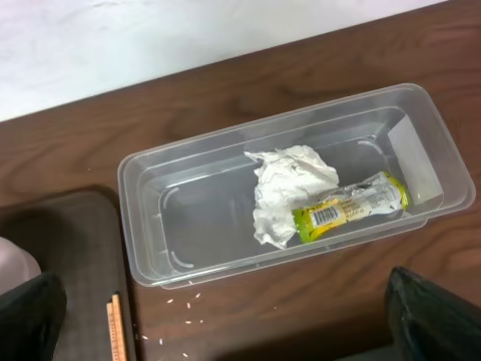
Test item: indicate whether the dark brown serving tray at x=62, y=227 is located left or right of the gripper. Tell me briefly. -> In this image, the dark brown serving tray at x=62, y=227 sits on the gripper's left.
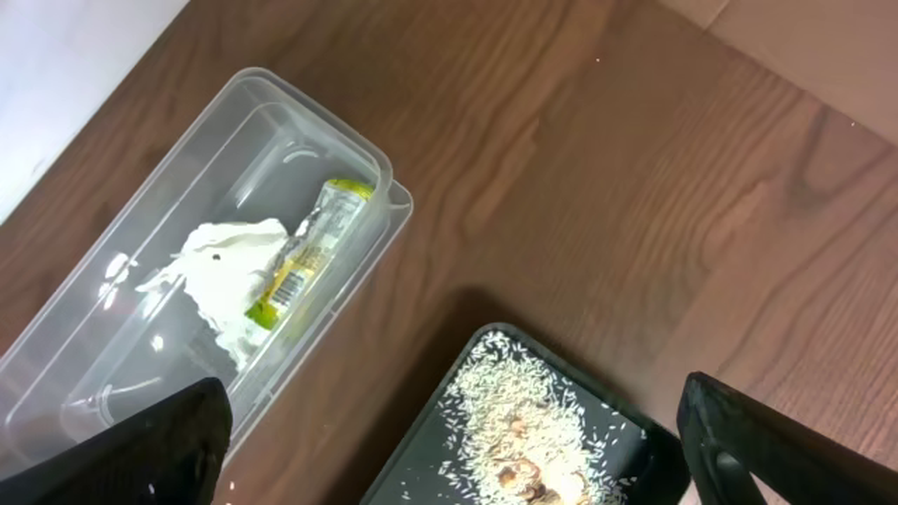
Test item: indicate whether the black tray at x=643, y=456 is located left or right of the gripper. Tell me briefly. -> In this image, the black tray at x=643, y=456 sits on the gripper's right.
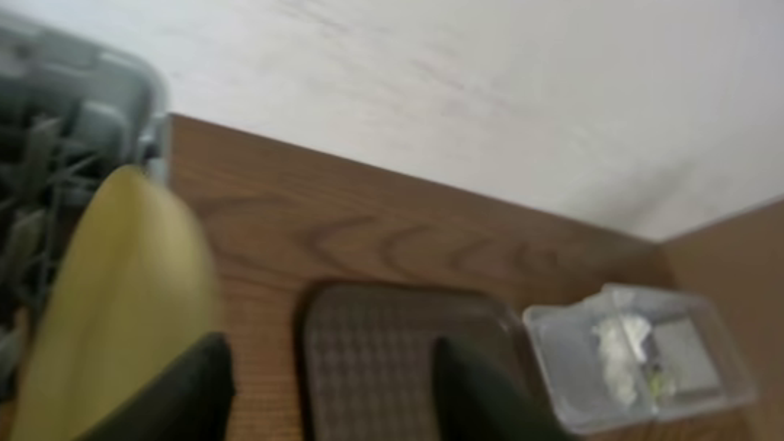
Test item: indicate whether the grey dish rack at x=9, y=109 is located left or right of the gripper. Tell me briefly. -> In this image, the grey dish rack at x=9, y=109 sits on the gripper's left.
